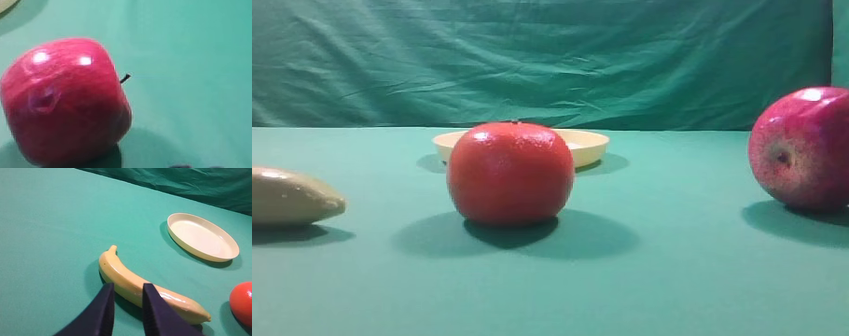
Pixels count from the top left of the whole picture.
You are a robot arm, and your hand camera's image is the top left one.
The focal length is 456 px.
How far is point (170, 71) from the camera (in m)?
0.385
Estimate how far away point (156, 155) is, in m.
0.310
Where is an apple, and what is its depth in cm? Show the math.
Pixel: (66, 99)
Edge pixels: (50, 42), (87, 160)
Span in pixels = √((87 - 50)² + (160 - 42)²) = 124 px
True span ≈ 7.4 cm
Distance from the camera = focal length · true span / span in pixels = 456 · 7.4 / 124 = 27.2 cm
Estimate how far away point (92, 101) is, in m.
0.256
